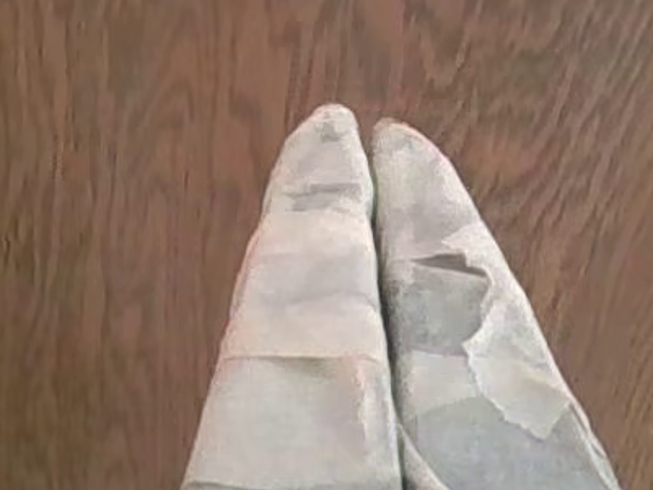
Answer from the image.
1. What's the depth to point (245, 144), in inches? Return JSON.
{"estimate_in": 21.1}
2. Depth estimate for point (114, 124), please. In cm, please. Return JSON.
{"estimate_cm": 53.0}
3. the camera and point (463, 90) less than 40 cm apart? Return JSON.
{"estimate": false}
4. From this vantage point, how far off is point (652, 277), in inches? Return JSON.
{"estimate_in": 22.3}
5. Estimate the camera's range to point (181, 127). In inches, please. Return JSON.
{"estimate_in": 21.0}
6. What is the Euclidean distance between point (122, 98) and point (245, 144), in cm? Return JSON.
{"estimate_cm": 6.7}
